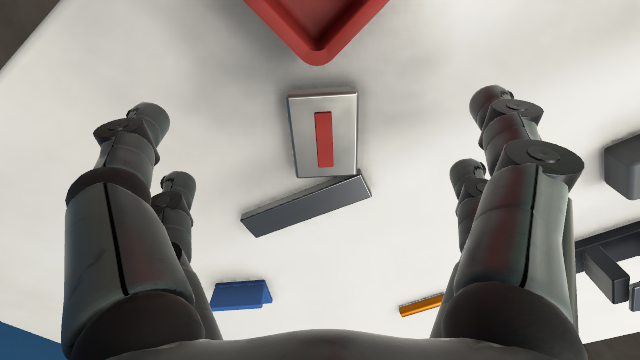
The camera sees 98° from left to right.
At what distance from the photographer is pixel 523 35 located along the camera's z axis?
0.175m

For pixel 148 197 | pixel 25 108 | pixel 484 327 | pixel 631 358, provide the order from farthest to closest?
pixel 631 358
pixel 25 108
pixel 148 197
pixel 484 327

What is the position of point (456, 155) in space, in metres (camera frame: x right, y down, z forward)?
(0.111, -0.020, 0.228)

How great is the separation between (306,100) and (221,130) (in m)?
0.072

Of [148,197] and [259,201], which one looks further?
[259,201]

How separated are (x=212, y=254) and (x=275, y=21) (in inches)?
9.64

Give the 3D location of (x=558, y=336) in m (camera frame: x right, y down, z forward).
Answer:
(0.032, 0.021, 0.038)

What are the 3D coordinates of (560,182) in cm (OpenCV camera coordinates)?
(5.7, 0.1, 6.7)

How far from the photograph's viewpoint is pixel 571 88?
0.642ft

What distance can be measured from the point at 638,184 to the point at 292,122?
265 mm

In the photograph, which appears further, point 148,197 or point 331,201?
point 331,201

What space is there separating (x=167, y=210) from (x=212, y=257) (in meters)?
0.205

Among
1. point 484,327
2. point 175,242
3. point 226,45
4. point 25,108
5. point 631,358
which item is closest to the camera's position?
point 484,327

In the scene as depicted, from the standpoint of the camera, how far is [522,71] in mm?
188

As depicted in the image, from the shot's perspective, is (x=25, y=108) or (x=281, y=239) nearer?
(x=25, y=108)

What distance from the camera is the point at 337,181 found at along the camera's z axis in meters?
0.233

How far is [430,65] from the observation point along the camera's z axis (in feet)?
0.609

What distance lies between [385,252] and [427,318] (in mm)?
163

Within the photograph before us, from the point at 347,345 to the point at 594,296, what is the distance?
19.35 inches

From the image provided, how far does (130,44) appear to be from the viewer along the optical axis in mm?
176

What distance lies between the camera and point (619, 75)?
0.626 feet

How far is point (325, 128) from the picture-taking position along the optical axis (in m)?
0.196

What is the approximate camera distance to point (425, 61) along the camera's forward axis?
0.604ft
